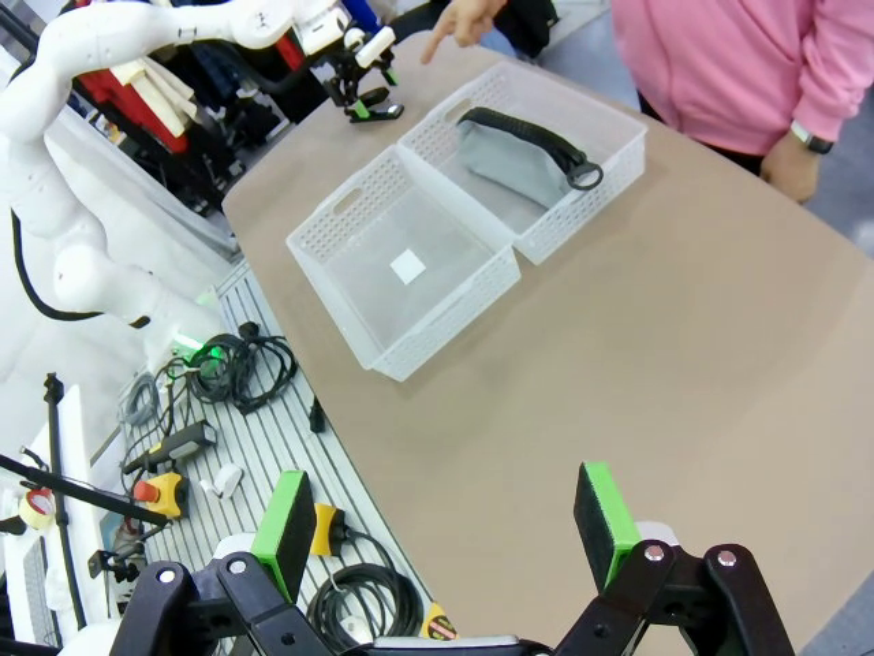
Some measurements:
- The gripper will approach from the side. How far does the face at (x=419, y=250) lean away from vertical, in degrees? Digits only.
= 89
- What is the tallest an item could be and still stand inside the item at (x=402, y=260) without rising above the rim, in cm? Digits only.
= 7.1
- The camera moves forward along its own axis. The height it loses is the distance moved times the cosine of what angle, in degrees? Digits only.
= 37
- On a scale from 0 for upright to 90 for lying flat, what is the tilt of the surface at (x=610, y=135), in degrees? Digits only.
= 13
